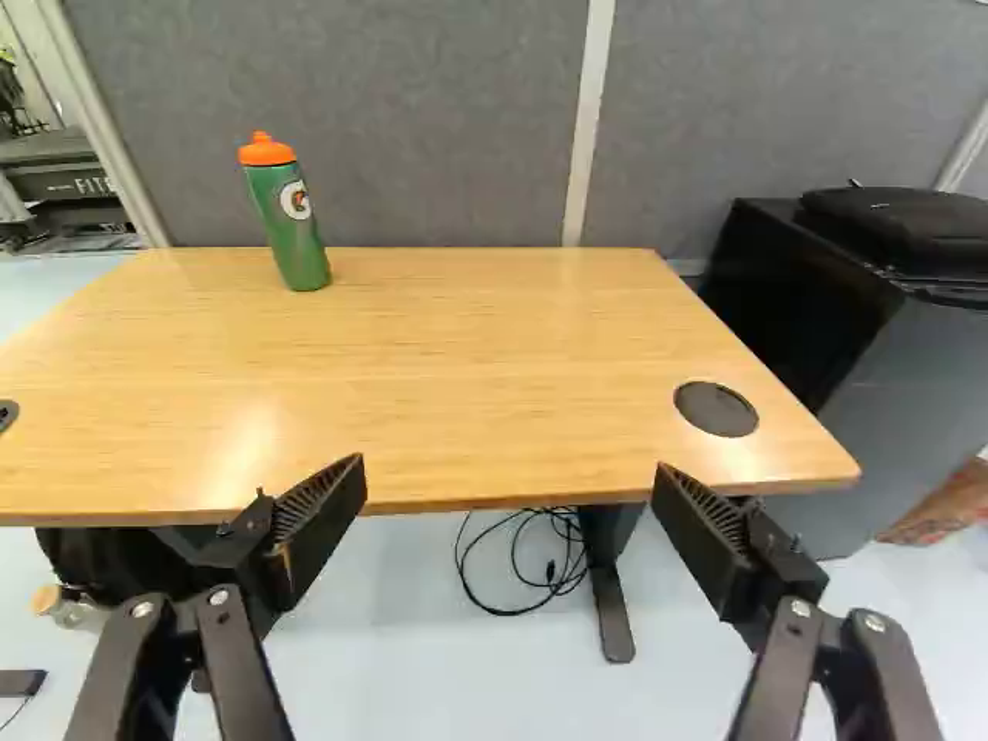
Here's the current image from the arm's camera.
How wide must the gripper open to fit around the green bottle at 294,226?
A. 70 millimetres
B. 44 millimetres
A
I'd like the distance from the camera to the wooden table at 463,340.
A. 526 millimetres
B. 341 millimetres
A
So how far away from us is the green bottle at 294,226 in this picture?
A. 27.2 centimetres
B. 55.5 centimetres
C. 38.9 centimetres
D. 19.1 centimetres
B
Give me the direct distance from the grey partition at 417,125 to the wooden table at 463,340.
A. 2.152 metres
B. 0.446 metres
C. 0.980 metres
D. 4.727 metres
B
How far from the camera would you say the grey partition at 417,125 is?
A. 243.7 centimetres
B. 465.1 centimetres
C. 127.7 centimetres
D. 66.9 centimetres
D
